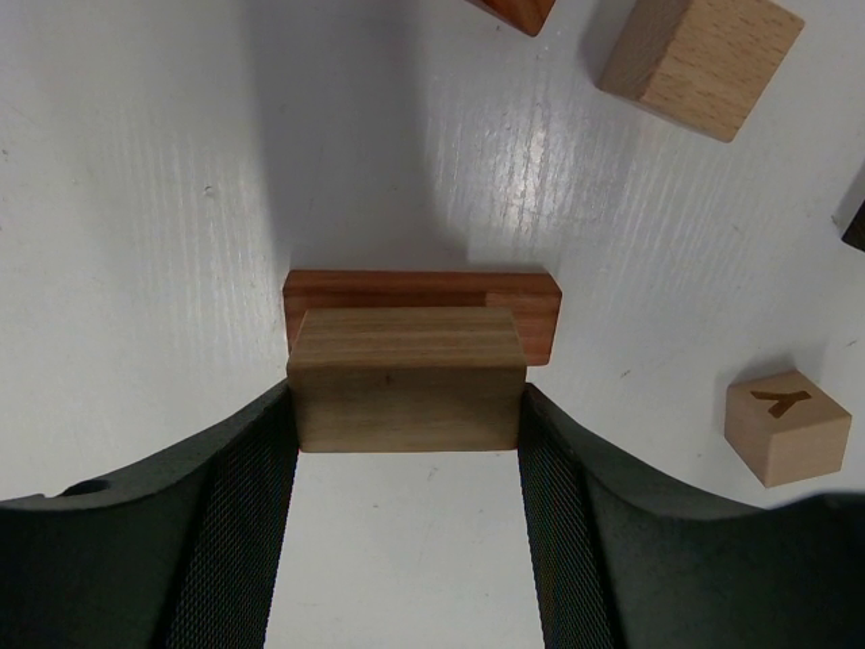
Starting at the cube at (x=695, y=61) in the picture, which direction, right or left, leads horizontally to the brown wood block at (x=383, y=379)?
Left.
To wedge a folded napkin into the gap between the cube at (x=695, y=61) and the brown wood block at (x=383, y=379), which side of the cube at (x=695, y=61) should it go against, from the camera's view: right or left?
Left.
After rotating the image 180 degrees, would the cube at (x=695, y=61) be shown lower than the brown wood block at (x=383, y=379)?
Yes.
